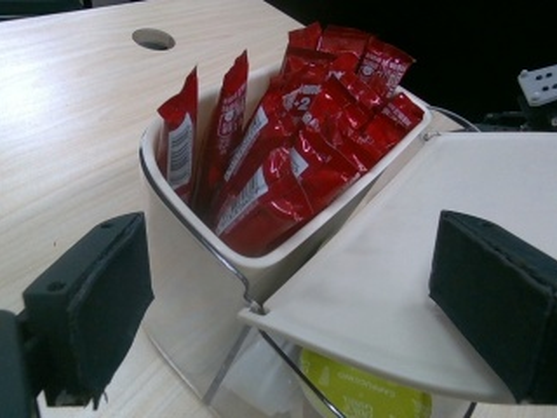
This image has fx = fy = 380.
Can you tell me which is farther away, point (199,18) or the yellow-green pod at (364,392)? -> point (199,18)
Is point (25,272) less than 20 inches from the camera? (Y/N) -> Y
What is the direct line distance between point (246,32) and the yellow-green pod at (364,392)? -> around 19.3 inches
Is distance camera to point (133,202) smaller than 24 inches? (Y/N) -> Y
